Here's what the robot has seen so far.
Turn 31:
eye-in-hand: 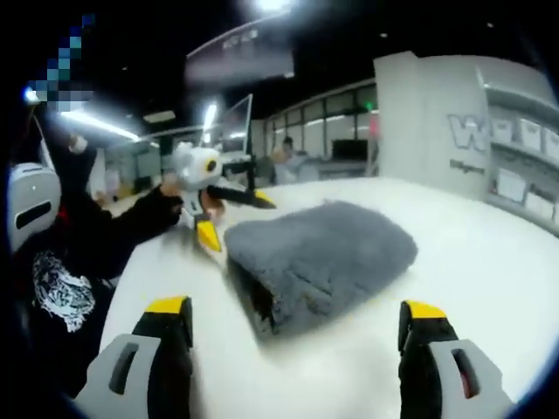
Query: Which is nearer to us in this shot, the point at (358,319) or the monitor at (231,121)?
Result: The point at (358,319)
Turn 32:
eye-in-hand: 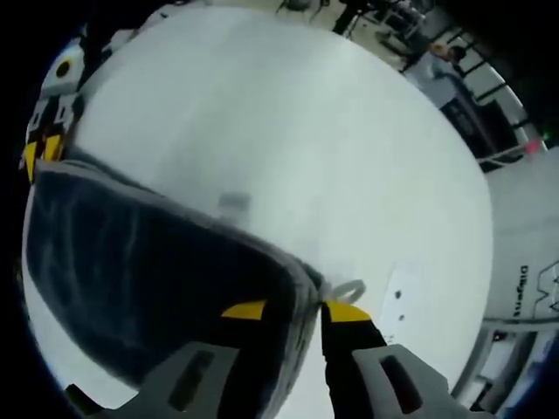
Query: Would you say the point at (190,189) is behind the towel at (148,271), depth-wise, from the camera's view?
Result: Yes
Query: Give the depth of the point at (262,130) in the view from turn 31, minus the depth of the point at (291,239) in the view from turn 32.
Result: 5.542 meters
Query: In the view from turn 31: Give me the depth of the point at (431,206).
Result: 0.521 meters
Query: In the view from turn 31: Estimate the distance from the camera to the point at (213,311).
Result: 0.179 meters
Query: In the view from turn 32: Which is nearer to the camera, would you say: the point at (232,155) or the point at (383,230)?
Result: The point at (232,155)
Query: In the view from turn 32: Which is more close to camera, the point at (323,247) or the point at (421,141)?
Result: The point at (323,247)
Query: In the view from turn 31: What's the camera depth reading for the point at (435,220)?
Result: 0.400 meters
